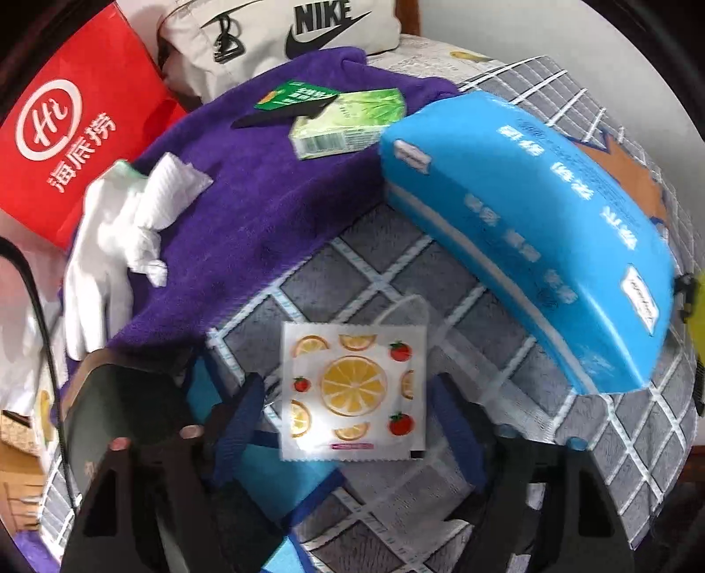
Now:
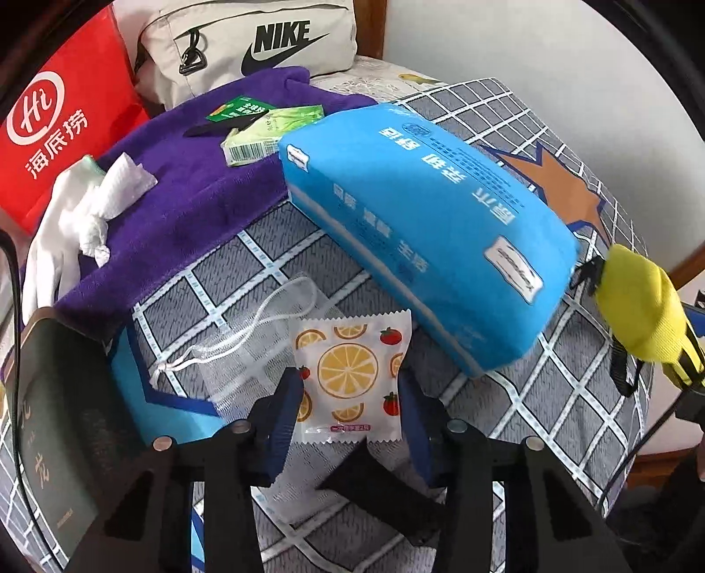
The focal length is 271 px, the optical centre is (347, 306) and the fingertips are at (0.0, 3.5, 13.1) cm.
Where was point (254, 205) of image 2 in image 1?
[347, 207]
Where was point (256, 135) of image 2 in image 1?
[333, 124]
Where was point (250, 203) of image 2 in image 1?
[346, 207]
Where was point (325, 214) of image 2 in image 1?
[440, 220]
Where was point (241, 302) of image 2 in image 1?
[348, 324]
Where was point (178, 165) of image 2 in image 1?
[234, 162]
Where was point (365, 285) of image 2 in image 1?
[483, 300]
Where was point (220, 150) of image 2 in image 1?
[287, 142]
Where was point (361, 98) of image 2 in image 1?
[440, 81]
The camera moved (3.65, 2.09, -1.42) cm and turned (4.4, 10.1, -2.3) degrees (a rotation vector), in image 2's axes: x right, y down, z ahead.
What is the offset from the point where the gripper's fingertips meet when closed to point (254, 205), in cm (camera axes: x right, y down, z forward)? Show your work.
In image 1: (347, 207)
Lens distortion: too large to triangulate
Depth ≈ 15.2 cm
Right of the camera ≈ -5.8 cm
Down from the camera ≈ -6.2 cm
Offset = (right, down, depth) - fingertips = (-5.8, -6.2, 15.2) - (0.0, 3.5, 13.1) = (-5.8, -9.7, 2.1) cm
Would the fingertips close on that exact spot? no
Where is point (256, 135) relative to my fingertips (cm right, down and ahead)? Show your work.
In image 1: (333, 124)
Lens distortion: too large to triangulate
Depth ≈ 16.2 cm
Right of the camera ≈ -6.7 cm
Down from the camera ≈ -12.6 cm
Offset = (right, down, depth) - fingertips = (-6.7, -12.6, 16.2) - (0.0, 3.5, 13.1) = (-6.7, -16.1, 3.1) cm
Would the fingertips close on that exact spot? no
